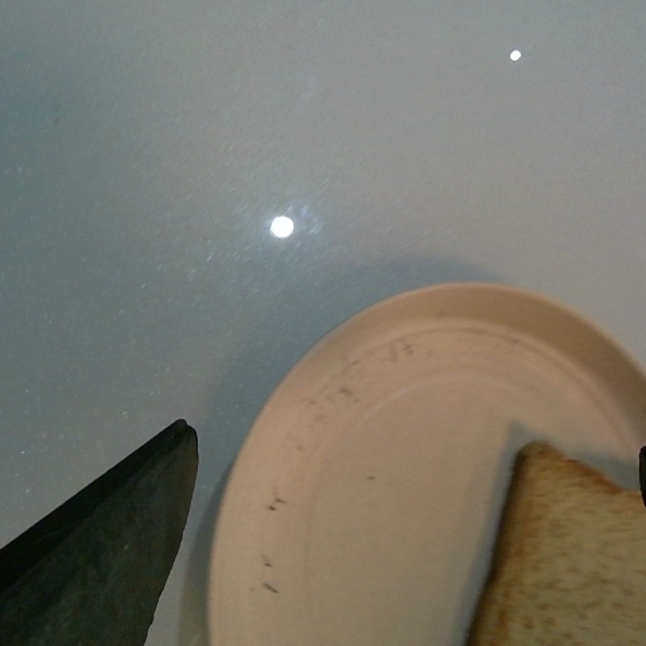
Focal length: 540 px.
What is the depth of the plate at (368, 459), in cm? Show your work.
Physical span ≈ 12.0 cm
Opposite edges: (296, 364), (485, 573)
Span in the image = √((485 − 296)² + (573 − 364)²) = 282 px
Distance from the camera = focal length × physical span / span in the image = 540 × 12.0 / 282 = 23.0 cm
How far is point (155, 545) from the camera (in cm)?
8.5
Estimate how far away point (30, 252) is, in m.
0.210
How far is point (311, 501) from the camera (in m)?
0.209
